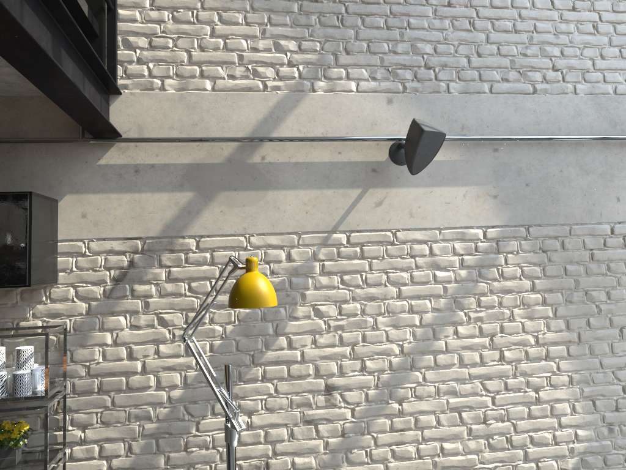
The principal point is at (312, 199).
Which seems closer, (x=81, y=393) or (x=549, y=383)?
(x=81, y=393)

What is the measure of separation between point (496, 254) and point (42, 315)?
8.09 feet

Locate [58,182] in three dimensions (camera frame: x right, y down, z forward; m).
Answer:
(-1.31, -0.09, 2.79)

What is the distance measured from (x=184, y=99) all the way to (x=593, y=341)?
2713mm

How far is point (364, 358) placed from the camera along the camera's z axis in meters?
2.94

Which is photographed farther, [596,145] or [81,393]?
[596,145]

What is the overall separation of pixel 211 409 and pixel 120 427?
457 mm

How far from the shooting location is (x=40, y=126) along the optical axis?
2801 mm

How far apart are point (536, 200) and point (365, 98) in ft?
3.86

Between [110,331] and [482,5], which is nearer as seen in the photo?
[110,331]

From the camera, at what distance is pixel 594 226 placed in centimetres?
323

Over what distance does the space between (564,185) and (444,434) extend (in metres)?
1.59

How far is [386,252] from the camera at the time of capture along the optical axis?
302 centimetres

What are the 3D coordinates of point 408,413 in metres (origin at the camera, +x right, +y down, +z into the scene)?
(0.52, 1.16, 2.94)

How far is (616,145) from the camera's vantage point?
331cm

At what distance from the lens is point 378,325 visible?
2.97 m

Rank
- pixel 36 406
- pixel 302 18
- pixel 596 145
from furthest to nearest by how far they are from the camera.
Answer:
pixel 596 145, pixel 302 18, pixel 36 406

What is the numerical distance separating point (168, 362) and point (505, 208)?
2.06 metres

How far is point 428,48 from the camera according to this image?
3.18 metres

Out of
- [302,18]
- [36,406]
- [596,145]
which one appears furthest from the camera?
[596,145]

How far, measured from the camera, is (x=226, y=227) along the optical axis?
2895 mm

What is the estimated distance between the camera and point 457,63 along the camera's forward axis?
320 centimetres

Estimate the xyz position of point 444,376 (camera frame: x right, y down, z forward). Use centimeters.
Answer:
(73, 98, 300)
